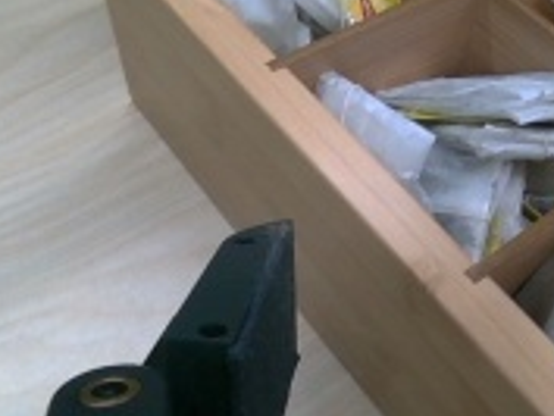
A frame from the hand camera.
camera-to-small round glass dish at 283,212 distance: Small round glass dish not found.
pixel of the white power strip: No white power strip in this image.
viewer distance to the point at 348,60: 7.0 inches.
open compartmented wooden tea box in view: Yes.
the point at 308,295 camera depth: 7.7 inches.
